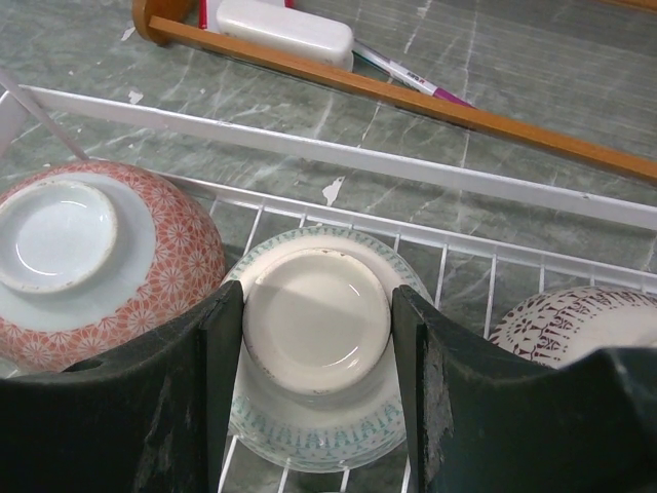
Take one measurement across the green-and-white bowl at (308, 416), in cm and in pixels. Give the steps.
True size: about 9.5 cm
Opposite edges: (320, 472), (330, 226)
Size in pixels = sqrt((330 - 320)^2 + (472 - 226)^2) = 246 px
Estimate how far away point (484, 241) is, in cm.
24.7
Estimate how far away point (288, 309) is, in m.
0.15
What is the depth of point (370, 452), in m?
0.15
